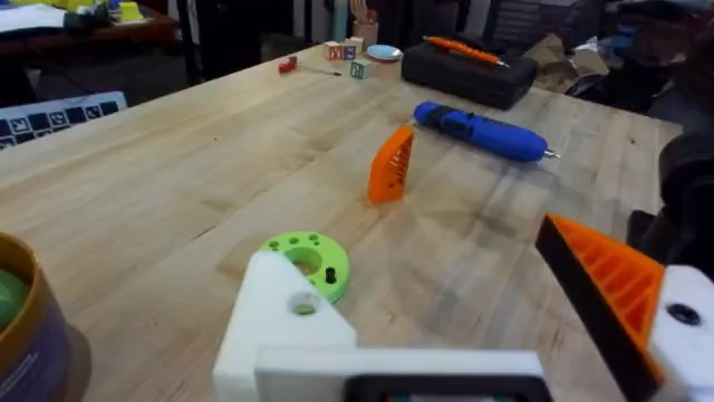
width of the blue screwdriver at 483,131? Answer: 4.6 cm.
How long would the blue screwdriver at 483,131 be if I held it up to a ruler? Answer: 22.7 cm.
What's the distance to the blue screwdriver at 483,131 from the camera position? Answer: 60.1 cm.
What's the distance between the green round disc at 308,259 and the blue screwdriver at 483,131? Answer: 35.4 cm.
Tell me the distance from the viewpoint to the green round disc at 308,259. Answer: 39.1 cm.
